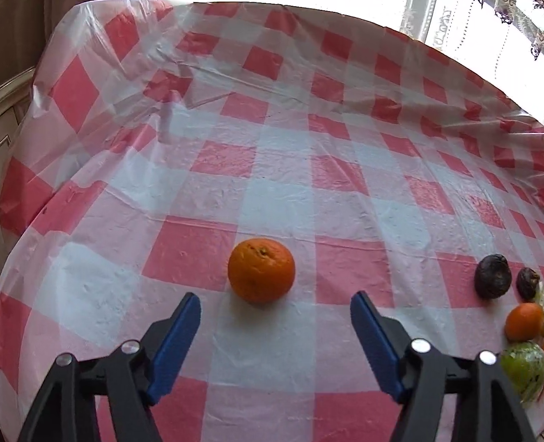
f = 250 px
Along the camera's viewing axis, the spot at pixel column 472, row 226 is 21.9 centimeters out.
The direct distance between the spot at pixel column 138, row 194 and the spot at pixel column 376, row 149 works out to 27.2 centimeters.
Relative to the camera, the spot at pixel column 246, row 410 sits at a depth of 10.1 centimeters.
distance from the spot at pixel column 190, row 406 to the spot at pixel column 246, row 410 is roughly 2.9 centimeters
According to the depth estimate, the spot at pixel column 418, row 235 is 19.7 centimeters from the camera.
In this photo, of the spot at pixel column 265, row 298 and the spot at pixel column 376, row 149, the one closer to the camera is the spot at pixel column 265, row 298.
